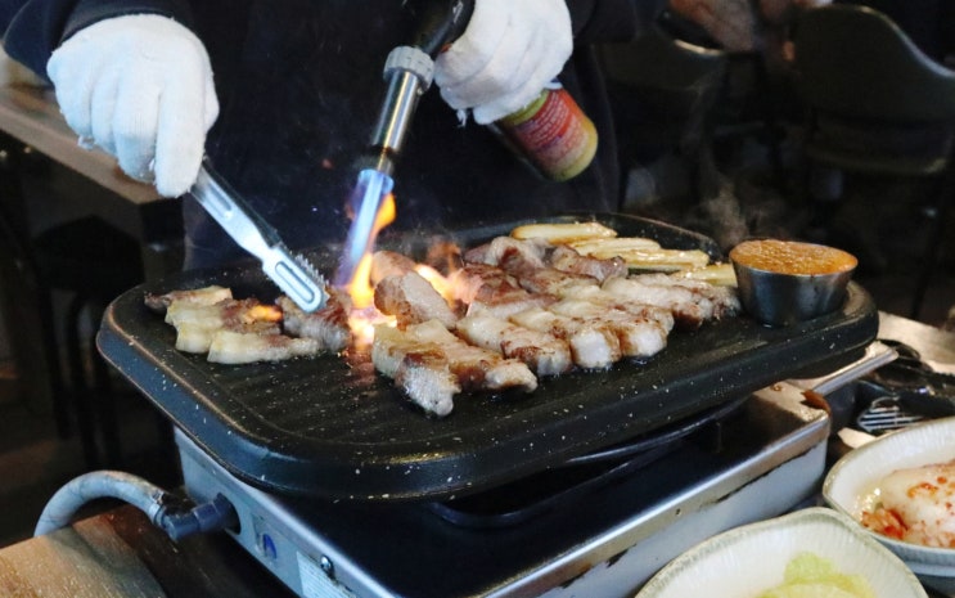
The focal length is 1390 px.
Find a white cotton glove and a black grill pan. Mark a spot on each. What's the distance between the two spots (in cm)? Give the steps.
White cotton glove: pixel (139, 95), depth: about 80.4 cm
Black grill pan: pixel (483, 432), depth: about 69.5 cm
Difference across the image: about 27.1 cm
Depth difference = 80.4 - 69.5 = 10.9 cm
Distance = sqrt(difference across the image^2 + depth difference^2) = sqrt(27.1^2 + 10.9^2) = 29.2 cm
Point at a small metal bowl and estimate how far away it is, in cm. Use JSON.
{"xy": [791, 279], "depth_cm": 81.6}
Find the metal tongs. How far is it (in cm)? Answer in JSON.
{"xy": [260, 239], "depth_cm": 80.2}
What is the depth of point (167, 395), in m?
0.75
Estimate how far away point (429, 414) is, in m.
0.73
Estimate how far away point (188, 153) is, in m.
0.81
